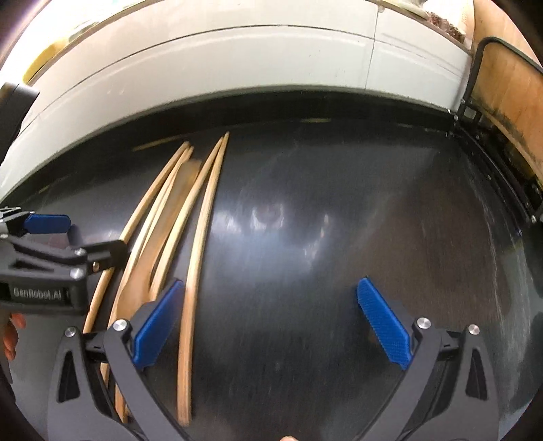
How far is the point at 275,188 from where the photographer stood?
0.173 m

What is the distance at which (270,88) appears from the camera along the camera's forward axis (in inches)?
7.70

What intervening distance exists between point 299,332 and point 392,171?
0.181 meters

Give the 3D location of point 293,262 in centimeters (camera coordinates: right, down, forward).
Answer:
(1.3, 2.5, 13.6)

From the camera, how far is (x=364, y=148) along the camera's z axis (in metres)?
0.210

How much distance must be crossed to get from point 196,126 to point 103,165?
0.146m

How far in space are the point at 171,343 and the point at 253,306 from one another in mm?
59

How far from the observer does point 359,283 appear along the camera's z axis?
116mm

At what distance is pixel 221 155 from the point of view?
0.193 m

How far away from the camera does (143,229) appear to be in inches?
5.70

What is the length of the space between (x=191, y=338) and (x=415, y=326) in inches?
4.61

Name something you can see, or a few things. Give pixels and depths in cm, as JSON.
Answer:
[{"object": "chopsticks", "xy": [197, 237], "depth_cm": 14.1}]

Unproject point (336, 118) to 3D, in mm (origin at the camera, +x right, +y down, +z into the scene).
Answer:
(77, -128, 222)

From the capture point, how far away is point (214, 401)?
0.277 ft

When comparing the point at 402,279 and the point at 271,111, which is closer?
the point at 402,279

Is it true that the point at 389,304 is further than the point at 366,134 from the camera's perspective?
No

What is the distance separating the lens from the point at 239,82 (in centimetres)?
18.7

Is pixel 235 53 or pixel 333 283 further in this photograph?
pixel 235 53
